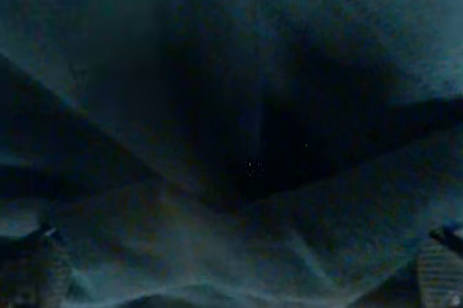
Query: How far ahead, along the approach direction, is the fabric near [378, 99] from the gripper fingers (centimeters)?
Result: Roughly 1.1 centimetres
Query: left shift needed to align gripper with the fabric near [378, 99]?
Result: No
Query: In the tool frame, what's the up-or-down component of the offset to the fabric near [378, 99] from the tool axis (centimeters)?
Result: 3.5 centimetres up
